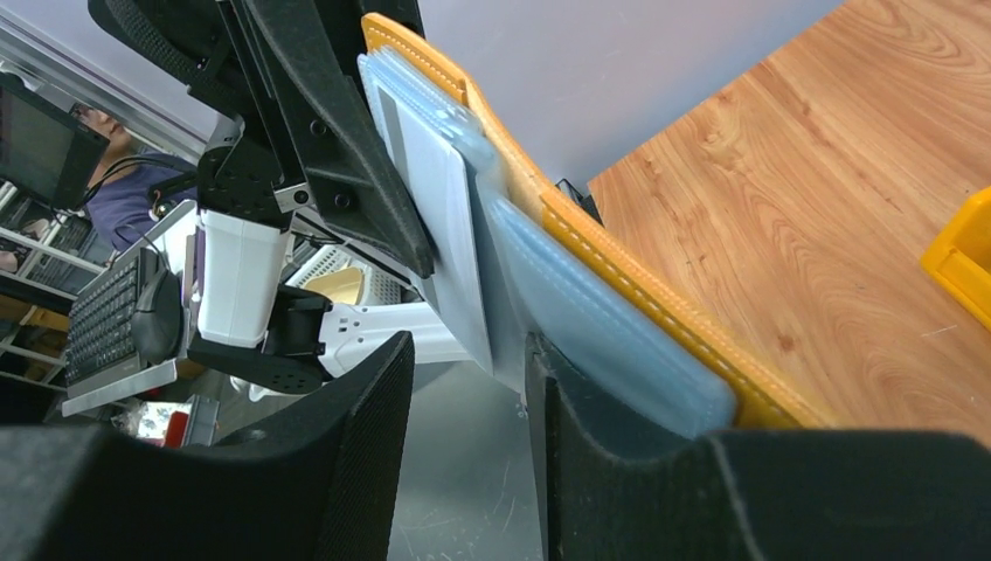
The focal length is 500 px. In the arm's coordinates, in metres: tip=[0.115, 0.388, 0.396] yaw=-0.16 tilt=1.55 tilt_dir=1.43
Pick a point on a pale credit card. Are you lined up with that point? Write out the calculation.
Pale credit card: at (449, 233)
Spot straight below the gripper: (485, 352)
Error right in the picture ≈ 0.013 m, after correcting for the viewing angle (in raw pixels, the point is left of the landing spot)
Error up in the picture ≈ 0.017 m
Picture right, in the arm's axes = (cos(yaw), sin(yaw)) = (cos(-0.16), sin(-0.16)) = (0.987, -0.159)
Picture up, in the arm's axes = (-sin(yaw), cos(yaw)) = (0.159, 0.987)
Move = error right * picture right + error up * picture up = 0.013 * (0.987, -0.159) + 0.017 * (0.159, 0.987) = (0.016, 0.015) m
Target = tip + move = (0.115, 0.388) + (0.016, 0.015) = (0.131, 0.403) m
Length of the move = sqrt(0.016^2 + 0.015^2) = 0.022 m
Lined up (within 0.02 m)? 0.022 >= 0.02, so no
